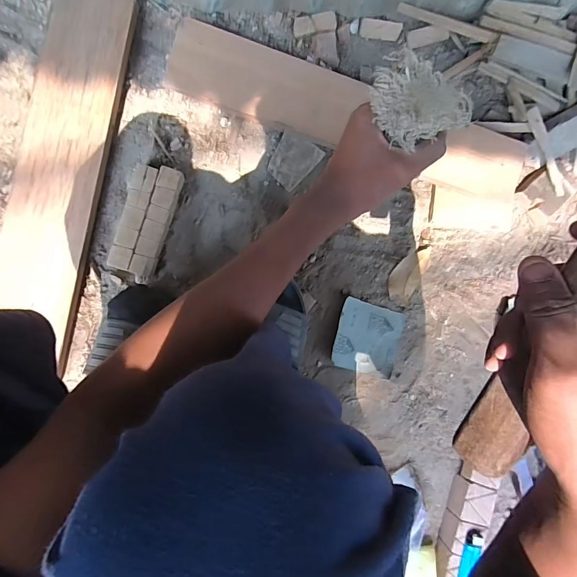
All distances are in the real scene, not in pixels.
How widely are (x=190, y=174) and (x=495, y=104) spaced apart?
0.530 meters

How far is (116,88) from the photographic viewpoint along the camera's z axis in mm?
545

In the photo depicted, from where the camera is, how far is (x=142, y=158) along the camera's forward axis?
1.860 ft

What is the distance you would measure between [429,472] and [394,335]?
0.750 ft

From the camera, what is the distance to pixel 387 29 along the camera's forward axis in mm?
614

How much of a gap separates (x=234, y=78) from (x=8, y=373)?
498 millimetres

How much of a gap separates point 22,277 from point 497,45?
81.0cm

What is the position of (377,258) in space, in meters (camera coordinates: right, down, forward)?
(0.152, -0.051, 0.631)

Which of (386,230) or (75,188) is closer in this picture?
(75,188)

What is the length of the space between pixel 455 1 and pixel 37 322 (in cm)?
73.0

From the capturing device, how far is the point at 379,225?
636mm

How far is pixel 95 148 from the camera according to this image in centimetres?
53.6

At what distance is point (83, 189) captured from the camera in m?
0.532

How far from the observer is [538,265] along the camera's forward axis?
18.5cm

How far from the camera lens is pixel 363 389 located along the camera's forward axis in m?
0.609

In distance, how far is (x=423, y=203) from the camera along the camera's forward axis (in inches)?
25.32

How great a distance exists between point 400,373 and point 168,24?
665 mm

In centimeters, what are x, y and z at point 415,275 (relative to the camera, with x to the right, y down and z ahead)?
(21.5, -2.2, 62.9)

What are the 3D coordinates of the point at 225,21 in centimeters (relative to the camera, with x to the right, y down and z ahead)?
(-10.0, -42.2, 58.7)

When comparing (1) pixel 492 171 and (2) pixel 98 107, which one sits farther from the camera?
(1) pixel 492 171
